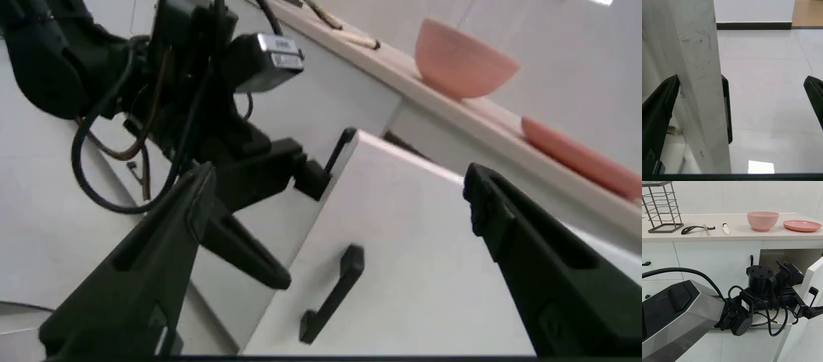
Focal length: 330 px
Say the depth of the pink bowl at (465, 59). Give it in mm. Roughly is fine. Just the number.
389
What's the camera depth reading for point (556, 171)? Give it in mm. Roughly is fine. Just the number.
309
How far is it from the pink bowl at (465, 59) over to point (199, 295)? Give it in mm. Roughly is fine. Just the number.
843
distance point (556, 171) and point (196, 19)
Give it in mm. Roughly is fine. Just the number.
339
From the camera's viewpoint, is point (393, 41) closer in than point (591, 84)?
no
